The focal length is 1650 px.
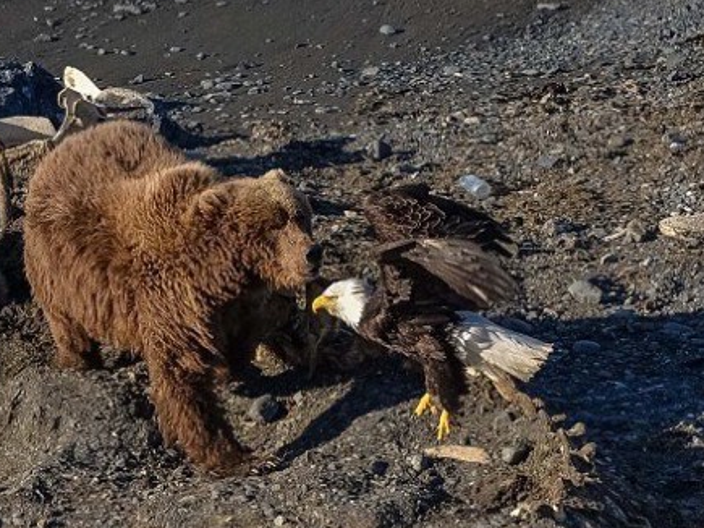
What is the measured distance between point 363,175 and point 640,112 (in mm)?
2354

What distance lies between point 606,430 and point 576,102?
5.10 m

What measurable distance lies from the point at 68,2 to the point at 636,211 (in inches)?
301

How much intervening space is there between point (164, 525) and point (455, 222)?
2.19 metres

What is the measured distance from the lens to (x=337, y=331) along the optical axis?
9032 millimetres

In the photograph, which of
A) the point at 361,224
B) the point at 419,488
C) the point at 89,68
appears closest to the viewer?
the point at 419,488

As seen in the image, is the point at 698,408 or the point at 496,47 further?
the point at 496,47

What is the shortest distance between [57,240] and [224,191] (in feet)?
3.56

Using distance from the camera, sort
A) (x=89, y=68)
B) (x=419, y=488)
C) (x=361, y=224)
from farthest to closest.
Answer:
(x=89, y=68) > (x=361, y=224) > (x=419, y=488)

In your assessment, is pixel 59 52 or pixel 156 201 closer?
pixel 156 201

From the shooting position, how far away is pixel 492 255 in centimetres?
820

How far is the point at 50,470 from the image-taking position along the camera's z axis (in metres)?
8.27

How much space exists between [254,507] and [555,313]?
9.65 feet

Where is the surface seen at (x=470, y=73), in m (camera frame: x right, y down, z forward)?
(1.03, -1.66, 14.43)

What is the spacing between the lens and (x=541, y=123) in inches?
501

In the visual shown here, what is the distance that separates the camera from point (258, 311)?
8400mm

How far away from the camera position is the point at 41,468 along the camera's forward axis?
8289mm

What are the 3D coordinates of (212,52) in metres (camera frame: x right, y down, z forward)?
(-1.29, -1.96, 15.31)

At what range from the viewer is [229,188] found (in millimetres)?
8003

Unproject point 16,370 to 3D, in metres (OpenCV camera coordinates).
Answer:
(-1.89, 0.60, 9.26)

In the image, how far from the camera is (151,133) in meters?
9.07

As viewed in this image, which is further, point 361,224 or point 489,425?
point 361,224

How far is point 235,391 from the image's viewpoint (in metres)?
9.03
